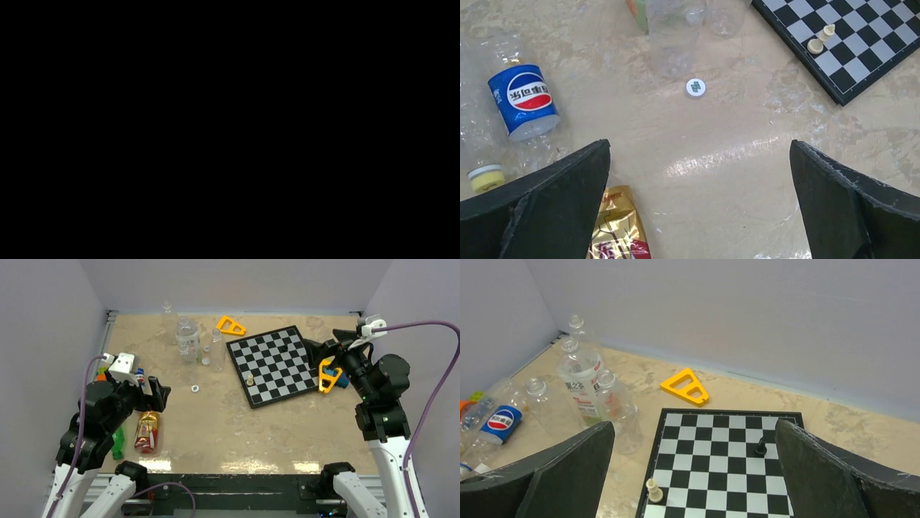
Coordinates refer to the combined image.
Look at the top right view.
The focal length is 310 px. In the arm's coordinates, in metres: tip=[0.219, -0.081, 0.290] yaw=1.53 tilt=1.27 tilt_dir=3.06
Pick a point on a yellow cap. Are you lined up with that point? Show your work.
Yellow cap: pixel (487, 177)
Where the gripper would land if lowered straight down: (676, 201)
Gap right in the picture ≈ -0.209 m
Gap up in the picture ≈ 0.016 m
Picture right, in the arm's axes = (cos(yaw), sin(yaw)) = (cos(1.53), sin(1.53)) = (0.041, 0.999)
Picture up, in the arm's axes = (-sin(yaw), cos(yaw)) = (-0.999, 0.041)
Move = gap right · picture right + gap up · picture up = -0.209 · (0.041, 0.999) + 0.016 · (-0.999, 0.041) = (-0.025, -0.208) m
Target = tip + move = (0.219, -0.081) + (-0.025, -0.208) = (0.194, -0.289) m
Length of the move = √((-0.025)² + (-0.208)²) = 0.209 m
Lined up (within 0.02 m)? 0.209 ≥ 0.02, so no
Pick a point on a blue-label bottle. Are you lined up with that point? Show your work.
Blue-label bottle: pixel (522, 102)
Where the gripper would land if lowered straight down: (676, 201)
Gap right in the picture ≈ -0.189 m
Gap up in the picture ≈ 0.103 m
Picture right, in the arm's axes = (cos(yaw), sin(yaw)) = (cos(1.53), sin(1.53)) = (0.041, 0.999)
Picture up, in the arm's axes = (-sin(yaw), cos(yaw)) = (-0.999, 0.041)
Move = gap right · picture right + gap up · picture up = -0.189 · (0.041, 0.999) + 0.103 · (-0.999, 0.041) = (-0.111, -0.185) m
Target = tip + move = (0.219, -0.081) + (-0.111, -0.185) = (0.108, -0.266) m
Length of the move = √((-0.111)² + (-0.185)²) = 0.216 m
Lined up (within 0.02 m)? 0.216 ≥ 0.02, so no
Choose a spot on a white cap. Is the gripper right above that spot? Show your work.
White cap: pixel (696, 87)
Where the gripper would land if lowered straight down: (676, 201)
Gap right in the picture ≈ 0.022 m
Gap up in the picture ≈ 0.159 m
Picture right, in the arm's axes = (cos(yaw), sin(yaw)) = (cos(1.53), sin(1.53)) = (0.041, 0.999)
Picture up, in the arm's axes = (-sin(yaw), cos(yaw)) = (-0.999, 0.041)
Move = gap right · picture right + gap up · picture up = 0.022 · (0.041, 0.999) + 0.159 · (-0.999, 0.041) = (-0.158, 0.028) m
Target = tip + move = (0.219, -0.081) + (-0.158, 0.028) = (0.061, -0.053) m
Length of the move = √((-0.158)² + 0.028²) = 0.160 m
Lined up (within 0.02 m)? 0.160 ≥ 0.02, so no
